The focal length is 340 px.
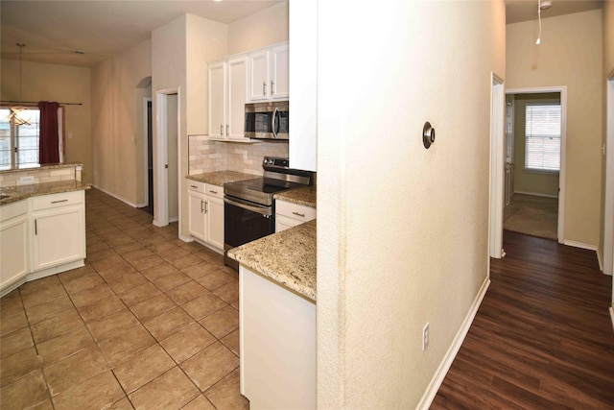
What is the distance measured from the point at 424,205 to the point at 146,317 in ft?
8.08

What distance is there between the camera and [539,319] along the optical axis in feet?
9.19

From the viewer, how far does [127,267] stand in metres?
3.86

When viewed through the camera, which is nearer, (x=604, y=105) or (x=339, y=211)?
(x=339, y=211)

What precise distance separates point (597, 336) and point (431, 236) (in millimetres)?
1927

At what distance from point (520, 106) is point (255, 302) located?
8.76 m

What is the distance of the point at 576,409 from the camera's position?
6.15 ft

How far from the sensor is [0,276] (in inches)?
117

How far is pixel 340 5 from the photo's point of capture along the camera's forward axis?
100cm

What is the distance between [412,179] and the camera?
1491 mm

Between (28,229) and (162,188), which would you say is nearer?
(28,229)

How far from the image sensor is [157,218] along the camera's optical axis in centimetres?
544

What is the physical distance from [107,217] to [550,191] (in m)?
9.57

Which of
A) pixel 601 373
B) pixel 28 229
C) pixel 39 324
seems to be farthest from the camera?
pixel 28 229

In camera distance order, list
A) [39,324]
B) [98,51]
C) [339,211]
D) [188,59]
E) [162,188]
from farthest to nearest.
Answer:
[98,51] → [162,188] → [188,59] → [39,324] → [339,211]

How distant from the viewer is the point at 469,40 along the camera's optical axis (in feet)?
7.34

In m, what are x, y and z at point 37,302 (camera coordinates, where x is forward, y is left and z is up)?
(3.06, 2.46, -0.89)

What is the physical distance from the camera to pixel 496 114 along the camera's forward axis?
365cm

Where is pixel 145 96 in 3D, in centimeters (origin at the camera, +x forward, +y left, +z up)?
(632, 305, 204)

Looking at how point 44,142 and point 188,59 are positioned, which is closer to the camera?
point 188,59

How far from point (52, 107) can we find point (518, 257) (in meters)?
9.30

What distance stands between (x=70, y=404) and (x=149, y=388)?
1.35ft

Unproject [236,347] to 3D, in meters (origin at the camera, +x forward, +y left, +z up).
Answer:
(2.43, 0.51, -1.03)
